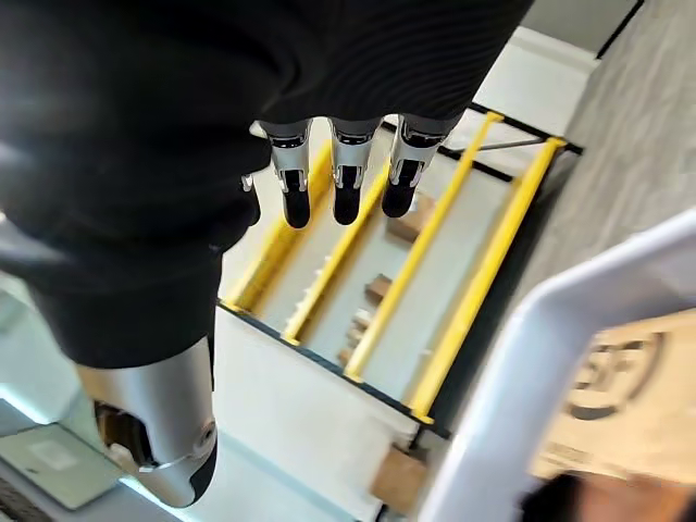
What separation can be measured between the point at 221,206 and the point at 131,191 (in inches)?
0.59

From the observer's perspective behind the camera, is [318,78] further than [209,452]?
No

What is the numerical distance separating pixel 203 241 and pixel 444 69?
5.9cm

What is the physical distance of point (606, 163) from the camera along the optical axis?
1184 millimetres

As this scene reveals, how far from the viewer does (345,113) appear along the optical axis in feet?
0.262

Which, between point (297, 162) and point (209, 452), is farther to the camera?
point (297, 162)

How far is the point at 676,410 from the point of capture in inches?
6.06

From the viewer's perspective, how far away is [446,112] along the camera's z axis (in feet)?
0.287

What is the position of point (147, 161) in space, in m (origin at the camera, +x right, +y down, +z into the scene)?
(-0.026, -0.017, 0.049)

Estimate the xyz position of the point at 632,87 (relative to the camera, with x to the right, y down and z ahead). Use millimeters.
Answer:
(1111, -702, 1256)

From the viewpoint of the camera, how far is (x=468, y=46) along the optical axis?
0.066 metres

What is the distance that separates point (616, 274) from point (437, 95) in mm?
201

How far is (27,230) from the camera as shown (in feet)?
0.171

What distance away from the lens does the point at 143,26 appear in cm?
4.0

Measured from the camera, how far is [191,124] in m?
0.051

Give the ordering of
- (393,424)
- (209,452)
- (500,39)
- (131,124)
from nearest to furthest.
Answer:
(131,124) < (500,39) < (209,452) < (393,424)

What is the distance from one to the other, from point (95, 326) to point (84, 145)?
0.034 metres

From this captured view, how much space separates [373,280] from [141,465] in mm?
1635

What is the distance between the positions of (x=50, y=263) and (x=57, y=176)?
14 millimetres

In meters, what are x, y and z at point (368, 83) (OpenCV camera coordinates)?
(0.008, -0.040, 0.071)

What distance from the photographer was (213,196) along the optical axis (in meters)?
0.060

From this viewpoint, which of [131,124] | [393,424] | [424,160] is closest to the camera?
[131,124]
